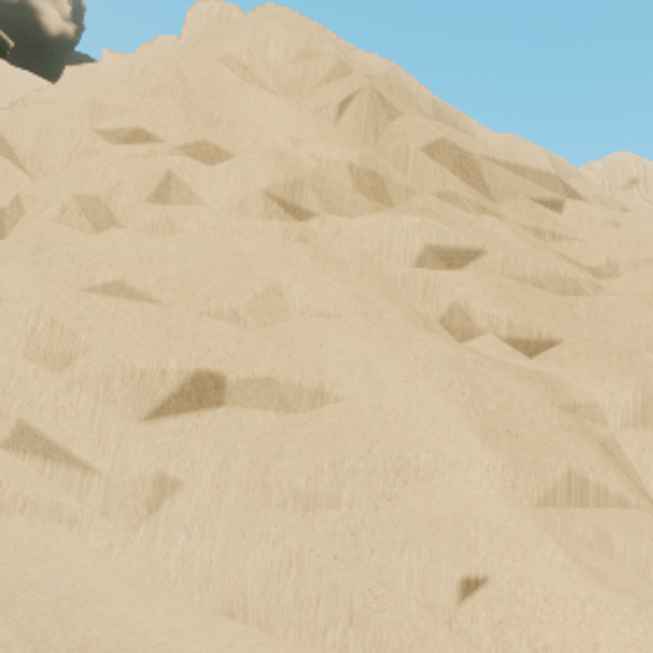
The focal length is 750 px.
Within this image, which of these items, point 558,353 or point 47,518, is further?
point 558,353

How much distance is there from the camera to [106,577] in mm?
2432

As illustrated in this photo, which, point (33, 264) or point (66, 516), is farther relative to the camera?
point (33, 264)

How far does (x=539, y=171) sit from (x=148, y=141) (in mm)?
2420

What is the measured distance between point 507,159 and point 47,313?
2.95 metres

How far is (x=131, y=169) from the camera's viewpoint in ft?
13.7

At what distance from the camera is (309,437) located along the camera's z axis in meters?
2.57

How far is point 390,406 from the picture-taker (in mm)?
2662

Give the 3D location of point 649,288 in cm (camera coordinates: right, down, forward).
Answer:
(184, -22, 408)

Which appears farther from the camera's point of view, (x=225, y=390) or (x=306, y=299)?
(x=306, y=299)

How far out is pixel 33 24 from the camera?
8198cm

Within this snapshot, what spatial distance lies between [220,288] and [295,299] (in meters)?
0.31

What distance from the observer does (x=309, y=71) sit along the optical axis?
474cm

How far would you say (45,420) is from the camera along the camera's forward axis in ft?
9.15

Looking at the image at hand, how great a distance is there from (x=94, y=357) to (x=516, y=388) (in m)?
1.60

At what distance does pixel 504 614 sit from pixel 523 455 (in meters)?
0.59

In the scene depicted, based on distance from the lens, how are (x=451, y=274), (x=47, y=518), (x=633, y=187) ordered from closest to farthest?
(x=47, y=518) → (x=451, y=274) → (x=633, y=187)

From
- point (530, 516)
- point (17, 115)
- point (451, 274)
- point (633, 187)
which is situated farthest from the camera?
point (633, 187)

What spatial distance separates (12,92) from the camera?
6688 centimetres

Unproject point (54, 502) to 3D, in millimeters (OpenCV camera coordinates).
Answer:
(-920, 604, 2668)

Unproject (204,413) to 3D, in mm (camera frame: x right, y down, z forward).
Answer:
(-434, 317, 2773)

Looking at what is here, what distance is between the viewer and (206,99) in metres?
4.71

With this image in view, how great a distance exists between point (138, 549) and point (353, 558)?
0.78 m
